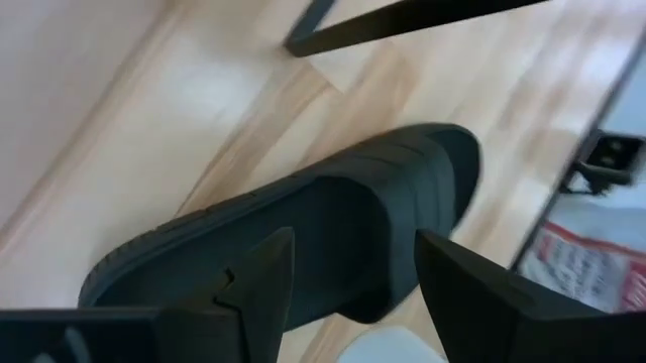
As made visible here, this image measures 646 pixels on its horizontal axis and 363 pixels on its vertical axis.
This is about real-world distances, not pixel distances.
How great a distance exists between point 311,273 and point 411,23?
0.15m

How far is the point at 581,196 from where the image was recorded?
1.194 feet

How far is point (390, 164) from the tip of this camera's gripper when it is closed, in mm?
75

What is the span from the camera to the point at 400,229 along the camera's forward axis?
0.538 ft

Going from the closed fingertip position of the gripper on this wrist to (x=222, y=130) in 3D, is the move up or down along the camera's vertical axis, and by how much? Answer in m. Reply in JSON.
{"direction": "up", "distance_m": 0.046}

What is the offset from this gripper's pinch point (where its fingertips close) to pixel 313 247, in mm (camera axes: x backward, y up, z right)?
(-88, -19, -18)

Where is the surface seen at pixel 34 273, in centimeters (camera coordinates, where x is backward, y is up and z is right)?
(-13.8, -3.8, -12.4)

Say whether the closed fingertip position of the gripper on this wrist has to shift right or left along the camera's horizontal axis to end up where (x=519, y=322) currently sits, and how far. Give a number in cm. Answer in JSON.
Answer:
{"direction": "right", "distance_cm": 2.4}

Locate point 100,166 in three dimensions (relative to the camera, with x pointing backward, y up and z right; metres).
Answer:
(-0.141, 0.008, -0.098)

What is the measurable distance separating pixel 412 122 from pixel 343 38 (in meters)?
0.11

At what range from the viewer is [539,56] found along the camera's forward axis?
286 millimetres

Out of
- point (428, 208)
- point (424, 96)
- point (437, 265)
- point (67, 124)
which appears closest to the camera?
point (437, 265)

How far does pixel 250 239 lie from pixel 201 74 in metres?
0.09

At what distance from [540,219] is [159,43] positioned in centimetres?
38.9

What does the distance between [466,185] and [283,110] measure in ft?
0.47

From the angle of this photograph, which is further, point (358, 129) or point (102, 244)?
point (358, 129)

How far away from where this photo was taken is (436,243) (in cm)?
9.1

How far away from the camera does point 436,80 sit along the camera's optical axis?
23.0 cm

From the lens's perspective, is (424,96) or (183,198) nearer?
(183,198)

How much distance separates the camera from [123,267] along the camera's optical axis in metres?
0.14

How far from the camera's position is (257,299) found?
6.5 centimetres

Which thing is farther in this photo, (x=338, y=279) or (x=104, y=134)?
(x=338, y=279)

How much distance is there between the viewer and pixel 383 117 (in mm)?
214

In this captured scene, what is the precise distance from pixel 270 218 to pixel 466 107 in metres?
0.18

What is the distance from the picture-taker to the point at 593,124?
0.36 meters

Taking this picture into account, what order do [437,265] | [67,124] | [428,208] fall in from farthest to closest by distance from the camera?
1. [428,208]
2. [67,124]
3. [437,265]

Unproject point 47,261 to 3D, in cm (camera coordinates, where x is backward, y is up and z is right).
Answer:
(-13.9, -3.3, -12.0)
